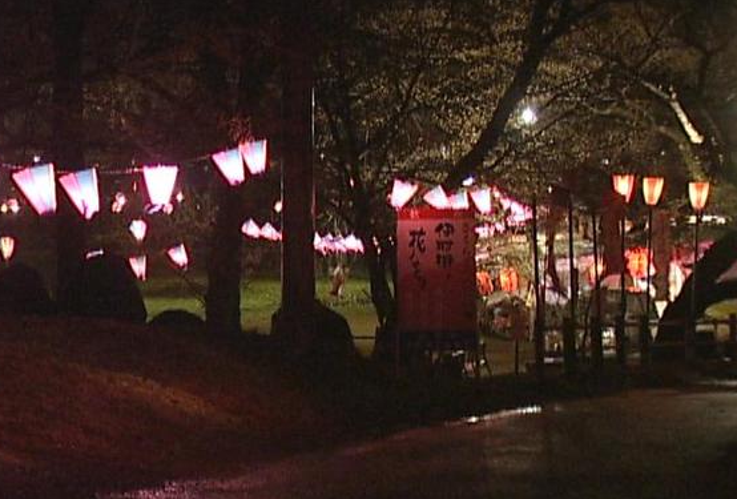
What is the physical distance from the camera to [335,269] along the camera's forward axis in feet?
135

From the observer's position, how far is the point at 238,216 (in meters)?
26.0

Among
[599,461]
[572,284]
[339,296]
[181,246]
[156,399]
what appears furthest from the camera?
[339,296]

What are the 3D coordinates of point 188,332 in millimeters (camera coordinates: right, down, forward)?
(-3166, 1448, 22414)

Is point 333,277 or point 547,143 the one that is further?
point 333,277

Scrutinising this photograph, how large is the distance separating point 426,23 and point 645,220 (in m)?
16.1

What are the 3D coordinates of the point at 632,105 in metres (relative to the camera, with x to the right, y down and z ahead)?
(6.25, -3.40, 30.15)

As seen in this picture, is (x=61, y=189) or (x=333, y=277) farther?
(x=333, y=277)

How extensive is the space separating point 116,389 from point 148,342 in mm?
2964

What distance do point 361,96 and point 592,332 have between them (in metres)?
7.16

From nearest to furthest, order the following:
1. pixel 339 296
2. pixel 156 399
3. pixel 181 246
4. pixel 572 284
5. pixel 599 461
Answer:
1. pixel 599 461
2. pixel 156 399
3. pixel 572 284
4. pixel 181 246
5. pixel 339 296

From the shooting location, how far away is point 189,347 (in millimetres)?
20729

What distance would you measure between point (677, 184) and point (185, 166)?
18199 mm

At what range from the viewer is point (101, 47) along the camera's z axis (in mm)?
19806

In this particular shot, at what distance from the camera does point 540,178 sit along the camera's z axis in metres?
30.5

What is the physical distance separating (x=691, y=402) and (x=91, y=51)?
440 inches

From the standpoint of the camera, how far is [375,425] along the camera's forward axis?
63.7 ft

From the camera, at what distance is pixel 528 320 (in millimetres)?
37938

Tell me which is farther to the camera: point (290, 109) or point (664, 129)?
point (664, 129)

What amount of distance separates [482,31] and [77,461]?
48.9 ft

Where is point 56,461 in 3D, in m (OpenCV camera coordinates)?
(-3.55, 2.41, 14.55)

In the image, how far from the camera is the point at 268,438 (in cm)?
1757

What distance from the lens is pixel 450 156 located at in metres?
30.1
